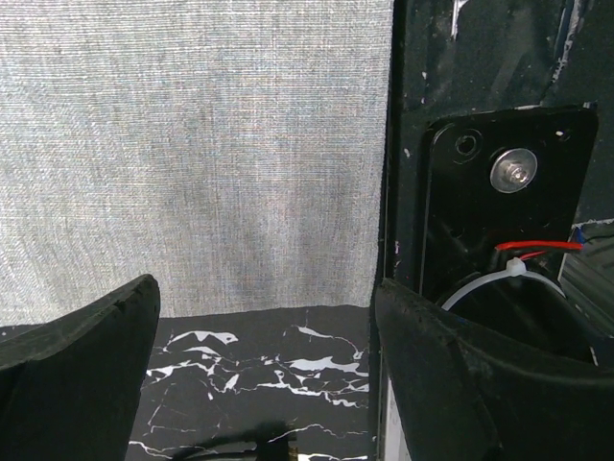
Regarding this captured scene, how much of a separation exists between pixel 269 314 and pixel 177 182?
8.1cm

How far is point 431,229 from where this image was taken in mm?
199

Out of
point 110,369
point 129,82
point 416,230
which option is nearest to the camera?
point 110,369

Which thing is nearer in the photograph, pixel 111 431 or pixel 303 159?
pixel 111 431

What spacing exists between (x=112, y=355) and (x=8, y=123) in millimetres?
110

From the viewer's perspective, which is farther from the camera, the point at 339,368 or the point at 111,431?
the point at 339,368

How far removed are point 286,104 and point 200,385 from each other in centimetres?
15.9

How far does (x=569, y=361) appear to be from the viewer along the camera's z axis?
0.265ft

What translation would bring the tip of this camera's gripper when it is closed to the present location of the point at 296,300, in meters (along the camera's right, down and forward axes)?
(0.010, 0.015, 0.058)

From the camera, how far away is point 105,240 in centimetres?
17.8

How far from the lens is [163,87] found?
0.500 ft

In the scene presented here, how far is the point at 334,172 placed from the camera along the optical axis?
0.177m

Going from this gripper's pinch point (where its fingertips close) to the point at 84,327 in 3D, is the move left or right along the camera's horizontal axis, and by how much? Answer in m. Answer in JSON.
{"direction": "left", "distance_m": 0.036}

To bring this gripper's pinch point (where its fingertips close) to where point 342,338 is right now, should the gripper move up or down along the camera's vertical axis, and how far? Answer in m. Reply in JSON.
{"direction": "down", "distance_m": 0.038}

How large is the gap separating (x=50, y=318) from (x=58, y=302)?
1.2 centimetres

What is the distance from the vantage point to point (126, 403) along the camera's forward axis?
11.1 cm

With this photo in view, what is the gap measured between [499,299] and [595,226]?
0.071m

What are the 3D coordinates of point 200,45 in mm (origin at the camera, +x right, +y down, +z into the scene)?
(-39, -67, 148)

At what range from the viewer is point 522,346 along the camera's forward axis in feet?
0.297

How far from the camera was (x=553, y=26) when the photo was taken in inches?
6.40

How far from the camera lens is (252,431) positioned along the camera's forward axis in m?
0.250

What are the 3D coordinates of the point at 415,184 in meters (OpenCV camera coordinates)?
(0.048, -0.020, 0.189)

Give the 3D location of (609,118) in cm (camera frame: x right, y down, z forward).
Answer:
(12.5, -4.6, 18.2)

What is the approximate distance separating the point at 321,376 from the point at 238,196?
0.119 m

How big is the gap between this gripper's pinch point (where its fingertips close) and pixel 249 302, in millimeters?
59

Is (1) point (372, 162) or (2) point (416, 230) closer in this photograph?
(1) point (372, 162)

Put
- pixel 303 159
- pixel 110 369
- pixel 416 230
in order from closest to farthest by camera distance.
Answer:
pixel 110 369, pixel 303 159, pixel 416 230
